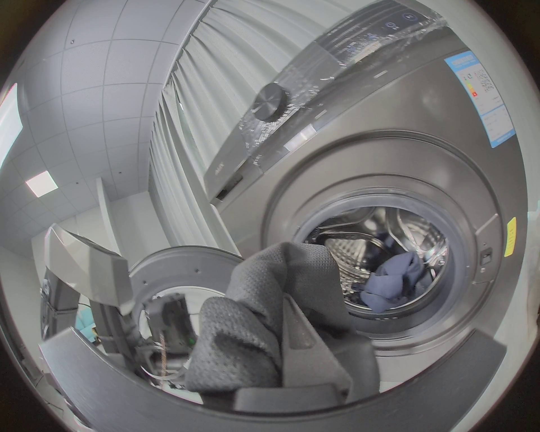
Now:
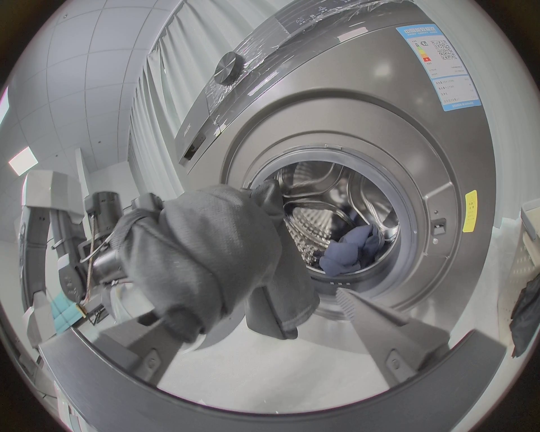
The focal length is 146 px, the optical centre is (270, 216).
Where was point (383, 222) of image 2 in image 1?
[420, 245]
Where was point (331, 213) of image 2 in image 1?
[365, 241]
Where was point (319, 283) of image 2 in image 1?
[365, 321]
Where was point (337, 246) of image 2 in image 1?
[381, 280]
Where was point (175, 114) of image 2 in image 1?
[194, 147]
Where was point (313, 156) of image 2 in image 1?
[373, 202]
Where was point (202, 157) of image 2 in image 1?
[239, 198]
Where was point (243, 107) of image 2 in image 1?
[291, 148]
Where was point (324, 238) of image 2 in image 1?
[358, 266]
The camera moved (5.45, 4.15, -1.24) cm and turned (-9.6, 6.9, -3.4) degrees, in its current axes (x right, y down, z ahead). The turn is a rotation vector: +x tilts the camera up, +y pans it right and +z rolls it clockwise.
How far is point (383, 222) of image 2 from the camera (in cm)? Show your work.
Match in image 1: (420, 245)
Lens distortion: too large to triangulate
Estimated depth: about 41.7 cm
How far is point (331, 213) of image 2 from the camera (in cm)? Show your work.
Match in image 1: (365, 241)
Lens distortion: too large to triangulate
Estimated depth: about 52.8 cm
